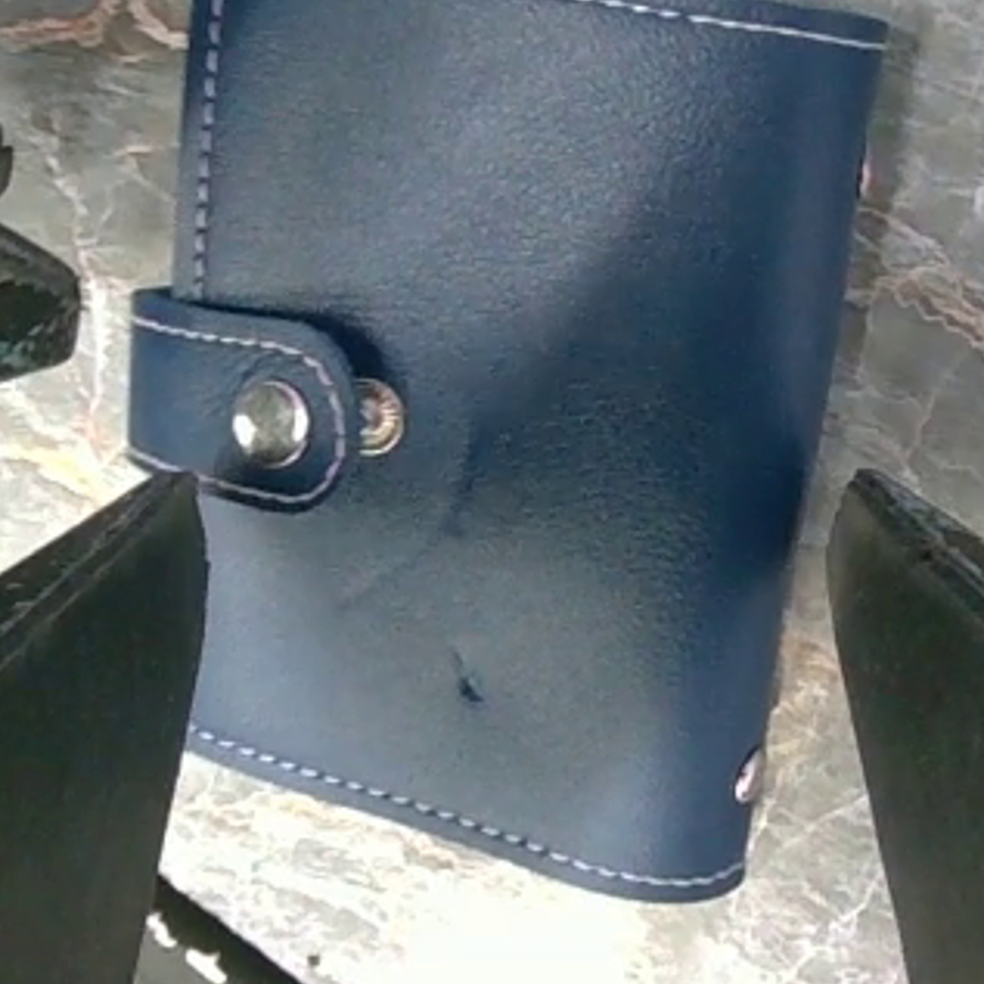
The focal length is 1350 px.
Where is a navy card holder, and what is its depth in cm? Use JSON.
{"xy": [485, 343], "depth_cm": 14.8}
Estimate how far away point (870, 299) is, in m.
0.155
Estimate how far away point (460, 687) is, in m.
0.159
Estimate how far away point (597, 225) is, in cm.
14.2
